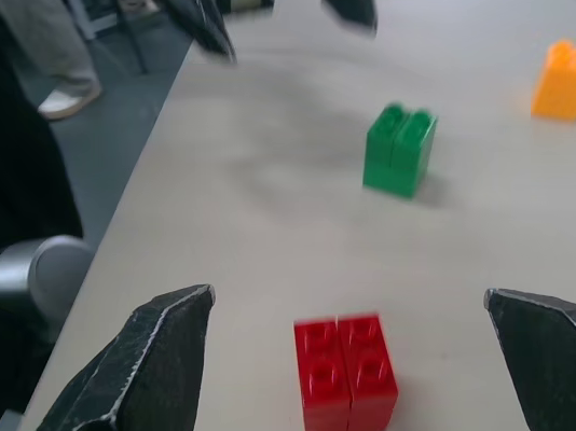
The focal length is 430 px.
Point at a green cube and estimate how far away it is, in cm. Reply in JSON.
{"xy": [401, 137], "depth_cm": 22.6}
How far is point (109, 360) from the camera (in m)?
0.065
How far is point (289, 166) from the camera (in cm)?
27.0
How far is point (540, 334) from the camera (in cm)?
8.2
